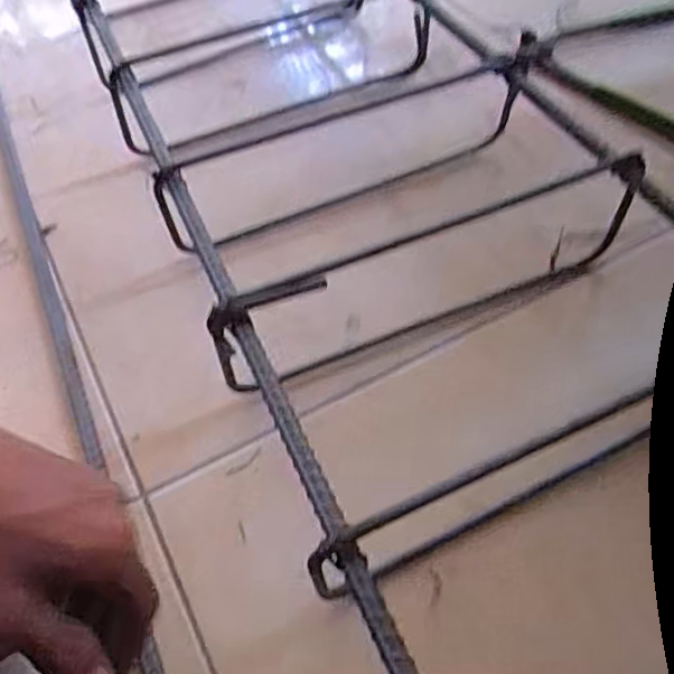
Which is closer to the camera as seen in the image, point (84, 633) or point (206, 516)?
point (84, 633)

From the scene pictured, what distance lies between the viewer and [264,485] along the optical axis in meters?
0.417

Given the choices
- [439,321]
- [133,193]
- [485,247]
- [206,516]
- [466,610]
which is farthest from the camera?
[133,193]

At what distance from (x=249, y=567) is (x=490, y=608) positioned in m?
0.137

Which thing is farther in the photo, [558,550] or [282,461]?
[282,461]

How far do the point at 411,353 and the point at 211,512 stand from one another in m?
0.168

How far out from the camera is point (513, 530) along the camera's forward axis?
0.379 metres

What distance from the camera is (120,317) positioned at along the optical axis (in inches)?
20.97

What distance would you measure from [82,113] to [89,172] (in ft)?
0.317

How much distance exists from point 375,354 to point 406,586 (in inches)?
6.32

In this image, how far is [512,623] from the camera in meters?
0.356

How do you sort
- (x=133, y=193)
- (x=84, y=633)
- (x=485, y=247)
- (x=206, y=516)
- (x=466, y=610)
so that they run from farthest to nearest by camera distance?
(x=133, y=193) > (x=485, y=247) > (x=206, y=516) > (x=466, y=610) > (x=84, y=633)

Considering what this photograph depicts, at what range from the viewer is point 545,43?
65.8 cm

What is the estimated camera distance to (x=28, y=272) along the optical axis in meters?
0.569

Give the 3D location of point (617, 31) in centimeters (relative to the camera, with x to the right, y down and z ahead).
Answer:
(26.1, -28.3, 63.3)

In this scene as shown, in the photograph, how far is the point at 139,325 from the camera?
52.9cm

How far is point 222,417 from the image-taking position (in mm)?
451

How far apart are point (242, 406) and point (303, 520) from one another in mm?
90

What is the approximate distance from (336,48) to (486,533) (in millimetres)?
560

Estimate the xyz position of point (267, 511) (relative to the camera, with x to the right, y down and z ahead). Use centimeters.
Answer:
(-4.2, 10.5, 40.9)

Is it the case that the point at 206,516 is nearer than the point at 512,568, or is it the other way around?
the point at 512,568

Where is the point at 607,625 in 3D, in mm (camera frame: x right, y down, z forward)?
(139, 148, 349)

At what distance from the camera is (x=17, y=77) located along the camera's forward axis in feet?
2.523
